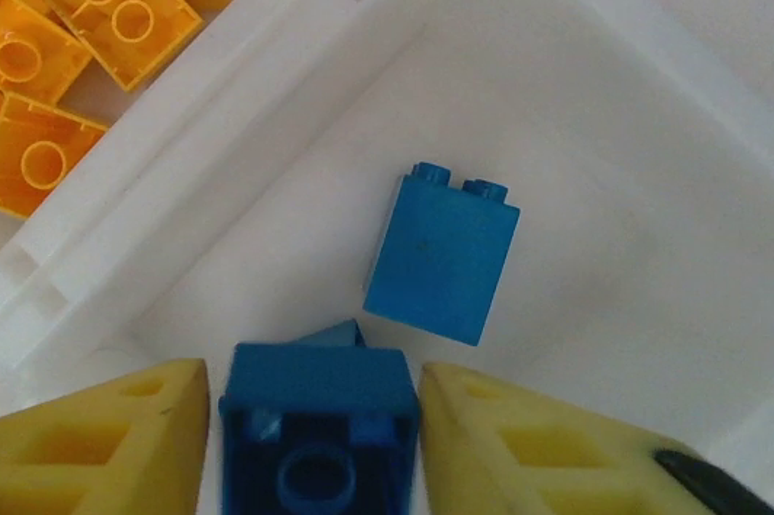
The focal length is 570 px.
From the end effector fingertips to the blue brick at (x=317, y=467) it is 1.3 centimeters.
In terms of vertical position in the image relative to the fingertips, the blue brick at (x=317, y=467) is further down.
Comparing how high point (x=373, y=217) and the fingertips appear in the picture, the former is higher.
